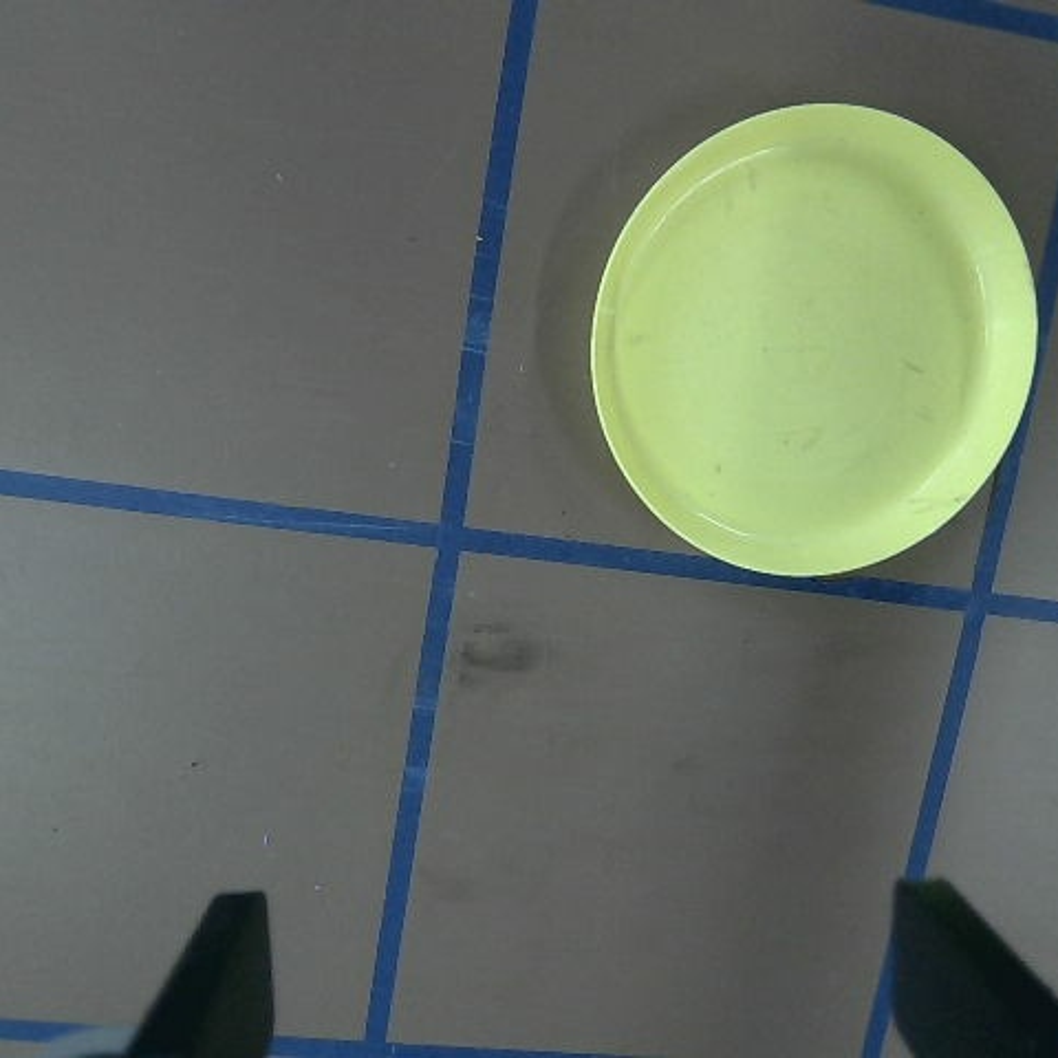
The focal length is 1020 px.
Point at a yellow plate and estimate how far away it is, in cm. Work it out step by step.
Location: (812, 347)
Endpoints: (708, 551), (920, 128)
Size in the image = √((920 - 708)² + (551 - 128)²) = 473 px
Actual size ≈ 18.4 cm
Distance = focal length × actual size / size in the image = 1020 × 18.4 / 473 = 39.7 cm
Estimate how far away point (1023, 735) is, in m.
0.466
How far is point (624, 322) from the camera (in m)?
0.408
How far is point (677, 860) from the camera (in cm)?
45.9
